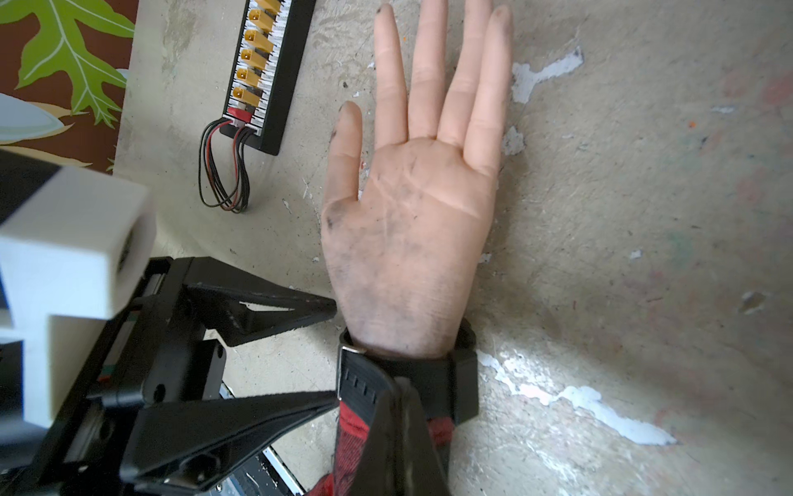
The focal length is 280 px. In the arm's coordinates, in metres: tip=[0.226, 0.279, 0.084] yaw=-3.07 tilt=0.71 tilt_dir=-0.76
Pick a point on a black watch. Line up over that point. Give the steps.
Black watch: at (442, 379)
Spot straight below the gripper: (422, 382)
Error right in the picture ≈ 0.006 m
Error up in the picture ≈ 0.000 m
Picture right, in the arm's axes = (cos(yaw), sin(yaw)) = (cos(-3.07), sin(-3.07)) = (-0.997, -0.072)
Picture up, in the arm's axes = (-sin(yaw), cos(yaw)) = (0.072, -0.997)
Move = error right * picture right + error up * picture up = 0.006 * (-0.997, -0.072) + 0.000 * (0.072, -0.997) = (-0.006, 0.000) m
New position = tip + move = (0.226, 0.279) + (-0.006, 0.000) = (0.220, 0.279) m
Distance to move = sqrt((-0.006)^2 + 0.000^2) = 0.006 m
Already lined up (within 0.02 m)? 0.006 < 0.02, so yes
